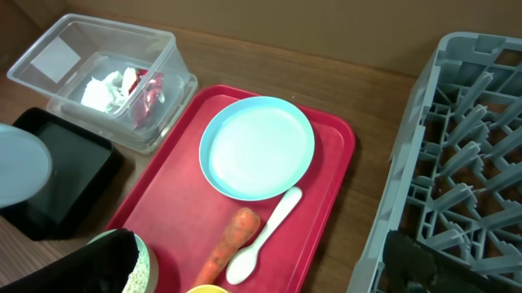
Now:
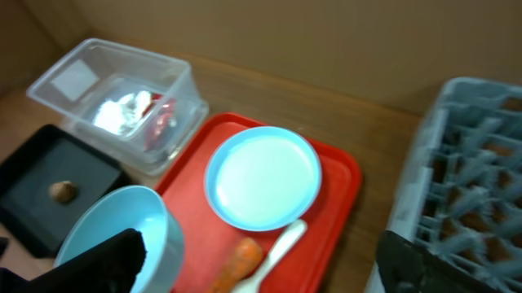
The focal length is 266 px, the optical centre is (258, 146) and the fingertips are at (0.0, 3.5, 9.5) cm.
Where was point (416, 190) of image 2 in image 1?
[410, 150]
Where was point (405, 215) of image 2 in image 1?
[401, 175]
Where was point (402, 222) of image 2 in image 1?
[398, 183]
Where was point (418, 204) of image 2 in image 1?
[414, 165]
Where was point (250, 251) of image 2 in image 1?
[248, 220]
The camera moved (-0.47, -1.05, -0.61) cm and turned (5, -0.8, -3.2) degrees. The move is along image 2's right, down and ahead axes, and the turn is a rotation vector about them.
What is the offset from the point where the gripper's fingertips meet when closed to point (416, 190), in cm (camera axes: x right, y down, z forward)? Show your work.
Match in image 1: (410, 150)
Lens distortion: small
Without the rotation = (410, 150) rotated by (-5, 0.8, 3.2) degrees = (415, 182)
Parallax in y = 182 - 190 = -8 px, too small to triangulate
Depth by eye: about 29.2 cm
Right of the camera: about 17.6 cm
Down from the camera: about 4.9 cm
From the fingertips = (right, down, depth) - fingertips = (17.6, 4.9, 29.2) - (0.0, 3.5, 9.5) = (17.6, 1.4, 19.7) cm
Between the fingers? no
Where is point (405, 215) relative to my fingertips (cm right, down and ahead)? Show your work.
Match in image 1: (401, 175)
Lens distortion: small
Without the rotation = (401, 175) rotated by (-5, 0.8, 3.2) degrees = (405, 207)
Parallax in y = 207 - 215 = -8 px, too small to triangulate
Depth by eye: about 29.0 cm
Right of the camera: about 16.3 cm
Down from the camera: about 7.7 cm
From the fingertips = (right, down, depth) - fingertips = (16.3, 7.7, 29.0) - (0.0, 3.5, 9.5) = (16.3, 4.2, 19.5) cm
Between the fingers? no
